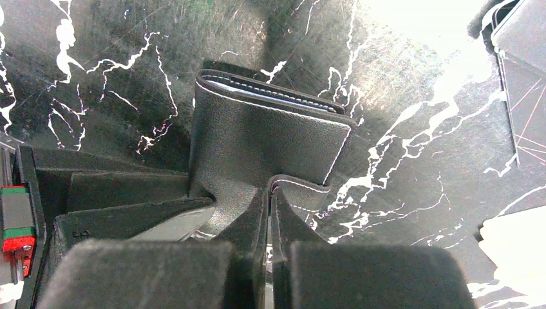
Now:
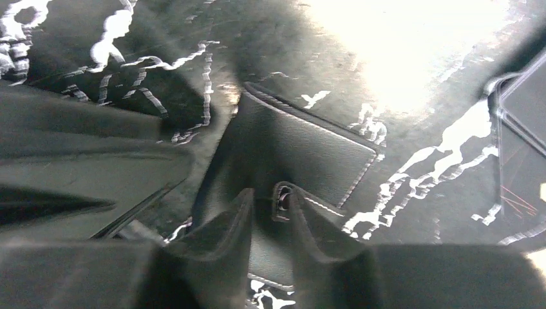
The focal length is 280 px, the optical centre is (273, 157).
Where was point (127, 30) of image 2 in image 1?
[74, 39]
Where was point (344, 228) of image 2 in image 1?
[337, 196]
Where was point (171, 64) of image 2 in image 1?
[125, 64]
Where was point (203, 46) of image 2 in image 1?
[146, 40]
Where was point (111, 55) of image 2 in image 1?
[71, 65]
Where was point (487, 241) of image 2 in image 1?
[502, 192]
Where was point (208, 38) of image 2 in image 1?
[148, 30]
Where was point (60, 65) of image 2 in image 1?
[35, 83]
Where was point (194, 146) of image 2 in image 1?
[173, 136]
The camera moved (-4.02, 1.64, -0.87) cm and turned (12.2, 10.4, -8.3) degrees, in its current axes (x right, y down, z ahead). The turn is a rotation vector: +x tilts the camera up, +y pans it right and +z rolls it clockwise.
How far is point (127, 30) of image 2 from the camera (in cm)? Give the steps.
In image 1: (74, 39)
Lens distortion: small
With the camera's turn undone = (74, 39) rotated by (-12.2, -10.4, 8.3) degrees = (24, 60)
Shift in x = 24 - 127 = -103 px
Pixels from centre = 24 - 273 = -249 px
Depth = (focal length * move right - pixels from centre * move ahead) / shift = (280 * (-4.02) - (-249) * (-0.87)) / (-103) = (-1125.6 - 216.63) / (-103) = -1342.23 / (-103) = 13.0 cm
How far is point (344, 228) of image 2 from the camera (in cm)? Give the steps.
In image 1: (337, 196)
Lens distortion: small
With the camera's turn undone = (337, 196) rotated by (-12.2, -10.4, 8.3) degrees = (276, 264)
Shift in x = 276 - 344 = -68 px
Pixels from centre = 276 - 273 = 3 px
Depth = (focal length * move right - pixels from centre * move ahead) / shift = (280 * (-4.02) - 3 * (-0.87)) / (-68) = (-1125.6 - (-2.61)) / (-68) = -1122.99 / (-68) = 16.5 cm
